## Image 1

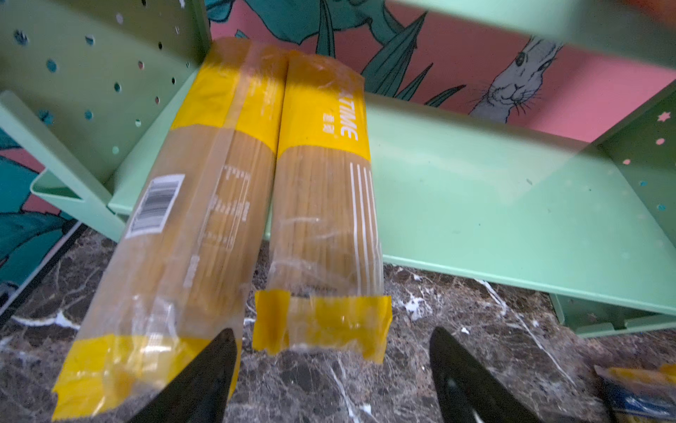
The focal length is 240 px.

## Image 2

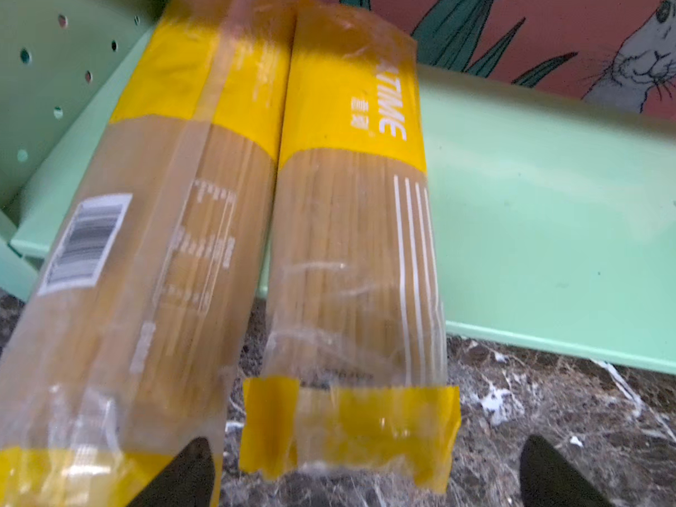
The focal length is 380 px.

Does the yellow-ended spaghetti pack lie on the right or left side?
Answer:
left
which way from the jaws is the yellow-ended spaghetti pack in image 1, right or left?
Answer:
left
